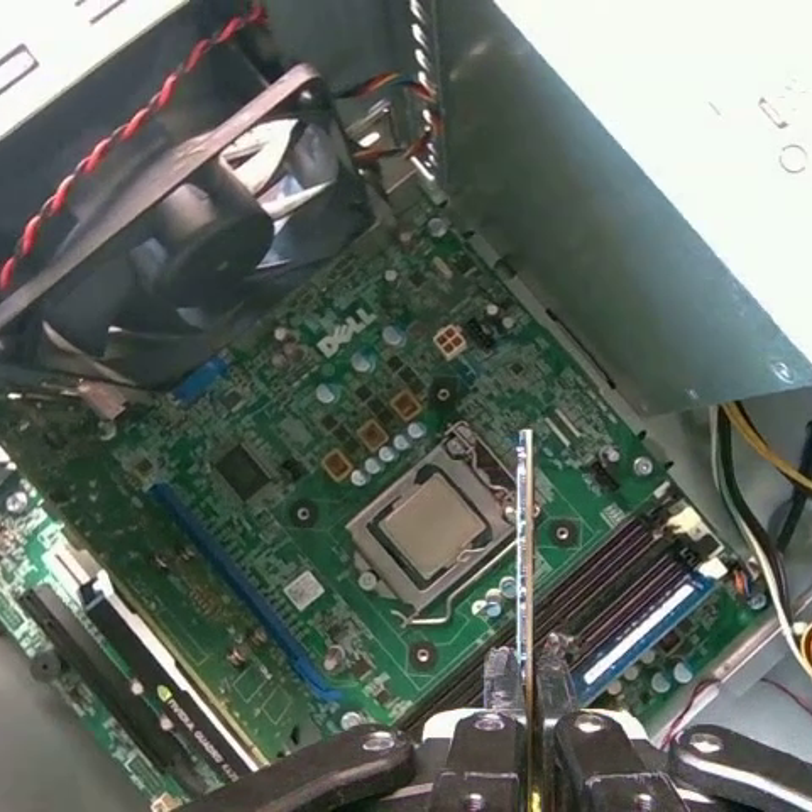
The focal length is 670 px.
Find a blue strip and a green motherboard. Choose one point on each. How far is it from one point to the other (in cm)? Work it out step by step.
Blue strip: at (161, 491), depth: about 26.3 cm
Green motherboard: at (320, 481), depth: about 27.5 cm
Offset in the image plane: about 6.0 cm
Depth offset = 27.5 - 26.3 = 1.2 cm
Straight-line distance = sqrt(offset in the image plane^2 + depth offset^2) = sqrt(6.0^2 + 1.2^2) = 6.1 cm
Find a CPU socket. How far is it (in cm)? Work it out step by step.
Position in the image: (428, 533)
Edge pixels: (380, 576), (502, 466)
Size in the image = sqrt((502 - 380)^2 + (576 - 466)^2) = 164 px
True size: about 6.6 cm
Depth = focal length * true size / size in the image = 670 * 6.6 / 164 = 27.0 cm
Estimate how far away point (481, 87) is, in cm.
18.0
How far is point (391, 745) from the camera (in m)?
0.099
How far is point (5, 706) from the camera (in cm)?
24.8
